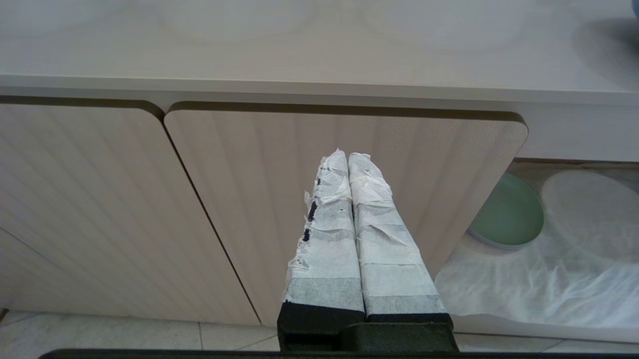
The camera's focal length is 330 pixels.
(1) Which one is more distant from the lens: the surface at (84, 258) or the surface at (165, 181)? Answer in a sentence.
Solution: The surface at (84, 258) is further.
(2) nearer the camera? the surface at (487, 126) or the surface at (461, 179)
Tell me briefly.
Solution: Looks like the surface at (487, 126).
(3) Which object lies further away from the lens, the surface at (413, 68) or the surface at (96, 144)? Answer in a sentence.
Solution: The surface at (96, 144) is the farther one.
(4) From the camera, how far is the surface at (524, 52)? Answer in a sentence.
Solution: The surface at (524, 52) sits about 34.7 cm away.
(5) If you measured straight from the surface at (165, 181) to the surface at (96, 144) with a ruler, what would you get? Tell me briefly.
Solution: roughly 9.0 cm
(6) Find the distance between the surface at (487, 126) and the surface at (524, 52). Tell me briefly.
Solution: Just about 9.6 cm.
